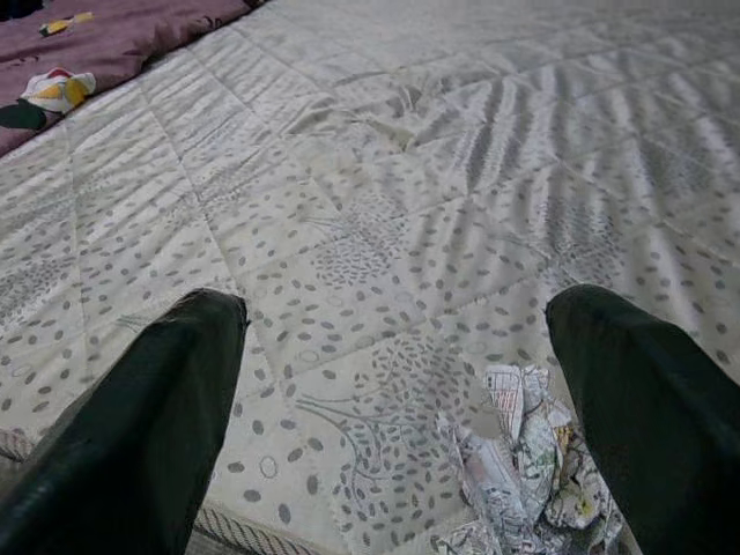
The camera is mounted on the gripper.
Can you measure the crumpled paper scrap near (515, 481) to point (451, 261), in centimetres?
About 15.7 centimetres, straight-line.

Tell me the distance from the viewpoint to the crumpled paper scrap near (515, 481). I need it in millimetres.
Approximately 210 millimetres.

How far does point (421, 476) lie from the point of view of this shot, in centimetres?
Close to 22.3 centimetres.

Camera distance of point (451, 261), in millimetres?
Its depth is about 330 millimetres.

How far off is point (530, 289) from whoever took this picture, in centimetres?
30.5 centimetres, roughly.

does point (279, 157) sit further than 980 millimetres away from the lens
No.

